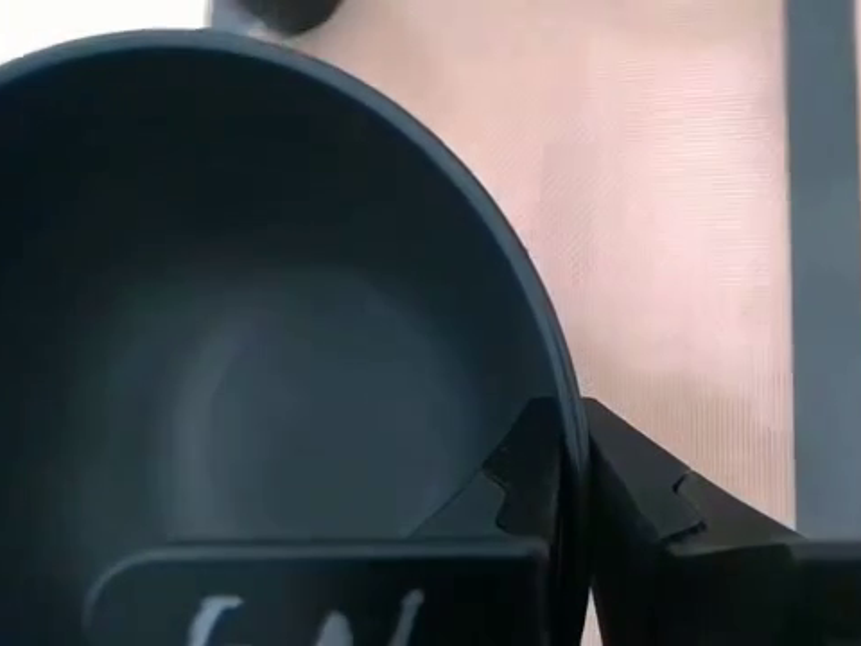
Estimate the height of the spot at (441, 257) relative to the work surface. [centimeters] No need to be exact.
11
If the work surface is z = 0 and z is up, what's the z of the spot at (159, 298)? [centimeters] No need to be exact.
11
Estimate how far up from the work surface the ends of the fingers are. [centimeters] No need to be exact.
11
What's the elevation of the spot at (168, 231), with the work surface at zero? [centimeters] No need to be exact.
11
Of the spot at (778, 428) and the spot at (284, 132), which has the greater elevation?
spot at (284, 132)
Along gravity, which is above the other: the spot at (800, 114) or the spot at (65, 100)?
spot at (65, 100)
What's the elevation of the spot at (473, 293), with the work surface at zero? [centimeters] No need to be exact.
11
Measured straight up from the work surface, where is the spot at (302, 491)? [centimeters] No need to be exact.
9
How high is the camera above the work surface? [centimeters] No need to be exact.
23
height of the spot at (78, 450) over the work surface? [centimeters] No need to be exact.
11
